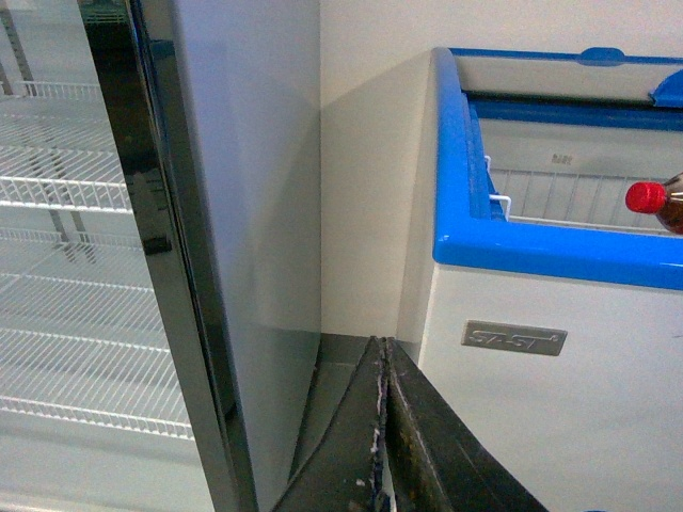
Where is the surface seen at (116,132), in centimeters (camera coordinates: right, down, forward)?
(-14.9, -8.6, 28.1)

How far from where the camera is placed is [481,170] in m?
0.376

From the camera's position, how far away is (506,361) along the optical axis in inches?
12.69

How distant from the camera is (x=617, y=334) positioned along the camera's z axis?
0.296 metres

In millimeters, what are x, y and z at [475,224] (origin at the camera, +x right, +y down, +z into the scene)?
(89, -25, 284)

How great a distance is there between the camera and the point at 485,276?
0.941 ft

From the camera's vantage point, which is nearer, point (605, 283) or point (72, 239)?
point (605, 283)

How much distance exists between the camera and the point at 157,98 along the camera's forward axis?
27.2 centimetres

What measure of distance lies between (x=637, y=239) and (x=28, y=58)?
0.950 metres

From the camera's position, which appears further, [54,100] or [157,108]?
[54,100]

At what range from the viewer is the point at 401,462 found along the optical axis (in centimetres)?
7.8

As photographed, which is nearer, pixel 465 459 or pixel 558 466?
pixel 465 459

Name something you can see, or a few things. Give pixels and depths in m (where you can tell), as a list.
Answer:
- bottle cap [646,196]: 0.377 m
- tall glass-door cabinet [97,268]

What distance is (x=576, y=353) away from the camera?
309 mm

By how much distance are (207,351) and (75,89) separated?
640mm

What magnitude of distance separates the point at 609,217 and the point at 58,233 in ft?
3.957

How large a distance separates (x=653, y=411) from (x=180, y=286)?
386 millimetres

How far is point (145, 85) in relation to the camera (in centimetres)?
26.4
